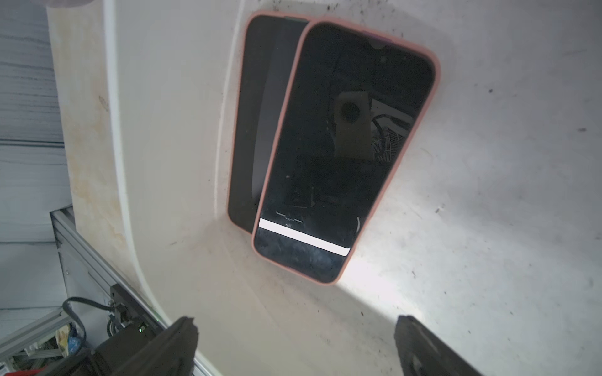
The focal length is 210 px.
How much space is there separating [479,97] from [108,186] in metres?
0.434

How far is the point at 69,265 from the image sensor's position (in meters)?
0.458

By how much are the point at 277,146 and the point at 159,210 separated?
0.320 feet

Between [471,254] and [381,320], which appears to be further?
[381,320]

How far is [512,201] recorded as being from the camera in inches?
4.32

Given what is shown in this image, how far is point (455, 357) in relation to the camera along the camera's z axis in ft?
0.218

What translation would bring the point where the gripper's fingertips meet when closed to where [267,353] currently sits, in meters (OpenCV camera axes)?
(-0.023, 0.059, 0.062)

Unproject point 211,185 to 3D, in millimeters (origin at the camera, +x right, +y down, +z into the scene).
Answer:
(-78, -9, 192)

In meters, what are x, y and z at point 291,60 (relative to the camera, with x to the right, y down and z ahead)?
(-0.004, -0.080, 0.133)

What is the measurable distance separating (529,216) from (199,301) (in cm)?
21.6

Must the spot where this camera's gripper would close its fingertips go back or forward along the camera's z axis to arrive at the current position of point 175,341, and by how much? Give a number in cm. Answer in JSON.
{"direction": "back", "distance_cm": 1.8}

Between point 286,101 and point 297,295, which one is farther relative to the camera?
point 297,295

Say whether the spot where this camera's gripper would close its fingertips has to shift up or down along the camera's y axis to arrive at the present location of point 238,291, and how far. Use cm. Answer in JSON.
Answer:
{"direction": "down", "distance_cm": 2.6}

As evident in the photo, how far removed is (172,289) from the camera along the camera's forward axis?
0.165m

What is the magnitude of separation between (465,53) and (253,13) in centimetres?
12.5

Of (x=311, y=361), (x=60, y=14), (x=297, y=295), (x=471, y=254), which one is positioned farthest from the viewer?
(x=60, y=14)

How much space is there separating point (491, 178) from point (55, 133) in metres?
0.623

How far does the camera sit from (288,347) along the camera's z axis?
0.162 meters

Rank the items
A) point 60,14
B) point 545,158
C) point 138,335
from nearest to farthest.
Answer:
1. point 545,158
2. point 60,14
3. point 138,335

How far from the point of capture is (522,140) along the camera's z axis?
10.2cm

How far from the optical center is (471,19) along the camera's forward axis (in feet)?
0.325

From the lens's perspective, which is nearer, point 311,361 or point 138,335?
point 311,361

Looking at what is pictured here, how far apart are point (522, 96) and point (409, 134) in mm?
48

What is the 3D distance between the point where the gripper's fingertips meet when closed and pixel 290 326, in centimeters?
9.3

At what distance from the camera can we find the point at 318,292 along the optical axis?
0.606ft

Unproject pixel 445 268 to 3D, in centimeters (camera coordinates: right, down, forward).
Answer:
(9.4, 4.3, 13.3)

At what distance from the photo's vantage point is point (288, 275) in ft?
0.624
